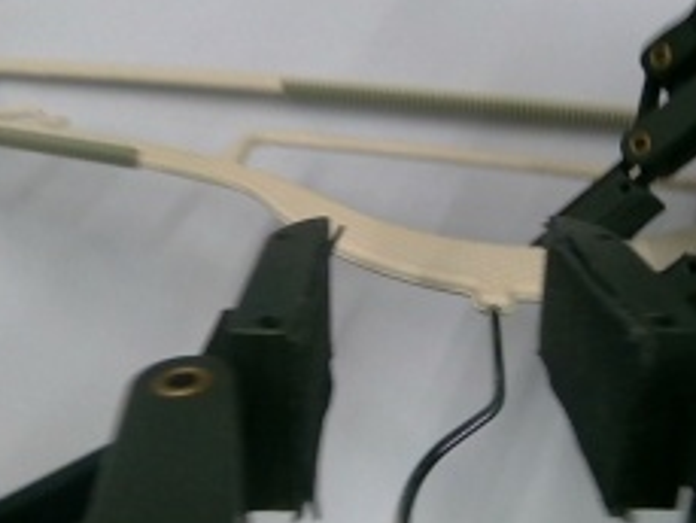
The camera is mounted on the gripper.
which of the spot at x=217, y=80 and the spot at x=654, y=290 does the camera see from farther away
spot at x=217, y=80

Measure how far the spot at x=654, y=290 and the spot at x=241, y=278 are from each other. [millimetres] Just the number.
164

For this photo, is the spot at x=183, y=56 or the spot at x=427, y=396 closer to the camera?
spot at x=427, y=396

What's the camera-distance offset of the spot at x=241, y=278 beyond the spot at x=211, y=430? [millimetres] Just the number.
161

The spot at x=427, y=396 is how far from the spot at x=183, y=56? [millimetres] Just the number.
174

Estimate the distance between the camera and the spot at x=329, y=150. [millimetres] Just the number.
251

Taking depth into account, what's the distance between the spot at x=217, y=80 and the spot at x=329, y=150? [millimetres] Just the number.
57

